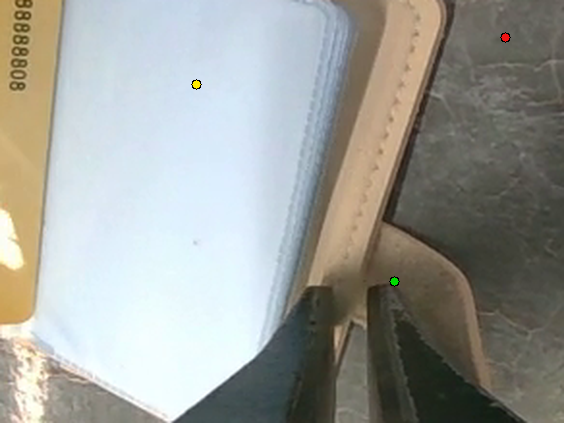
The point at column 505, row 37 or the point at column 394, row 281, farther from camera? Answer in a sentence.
Of the point at column 505, row 37 and the point at column 394, row 281, the one with the larger depth is the point at column 394, row 281.
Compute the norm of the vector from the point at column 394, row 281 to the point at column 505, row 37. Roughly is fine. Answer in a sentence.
The estimated distance from the point at column 505, row 37 to the point at column 394, row 281 is 47 millimetres.
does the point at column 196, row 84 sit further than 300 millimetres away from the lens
No.
